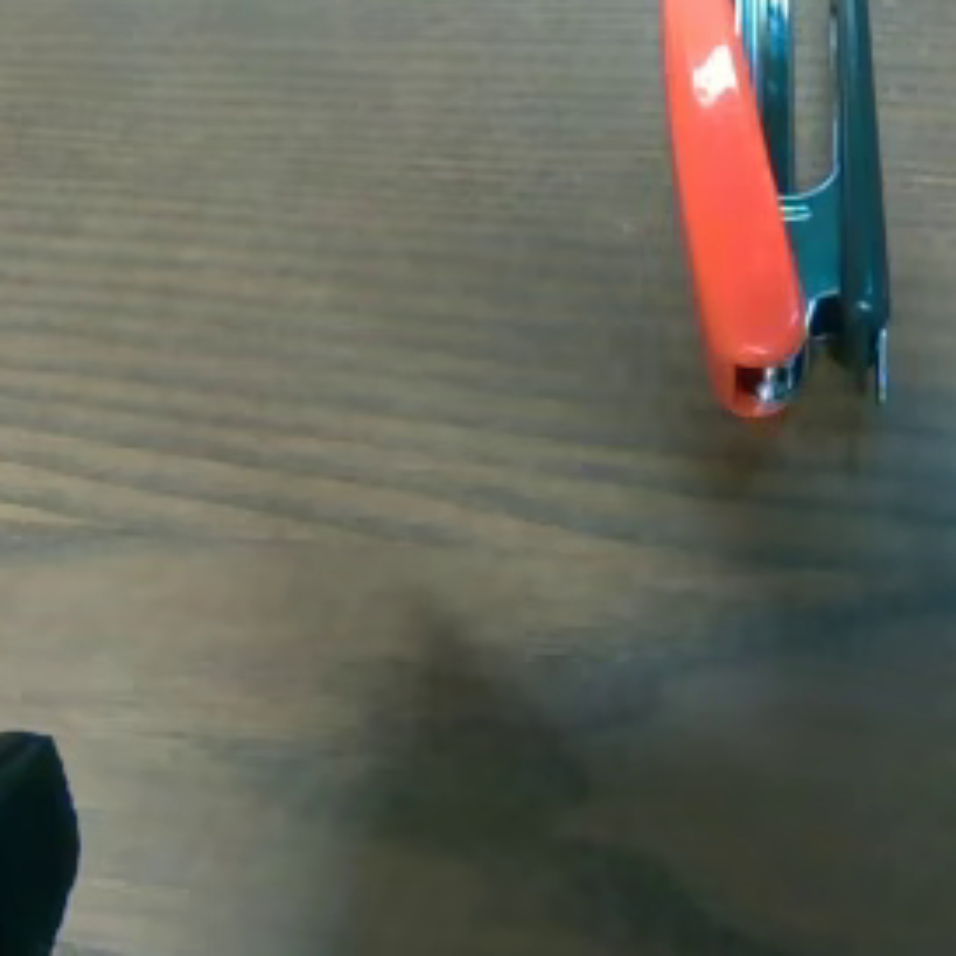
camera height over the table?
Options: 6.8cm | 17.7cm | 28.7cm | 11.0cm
17.7cm

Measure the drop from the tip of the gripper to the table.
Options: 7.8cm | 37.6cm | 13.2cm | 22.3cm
7.8cm

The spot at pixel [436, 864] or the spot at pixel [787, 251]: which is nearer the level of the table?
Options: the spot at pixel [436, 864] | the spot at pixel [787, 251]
the spot at pixel [436, 864]

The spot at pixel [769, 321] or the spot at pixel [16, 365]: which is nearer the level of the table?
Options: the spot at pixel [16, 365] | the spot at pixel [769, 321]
the spot at pixel [16, 365]

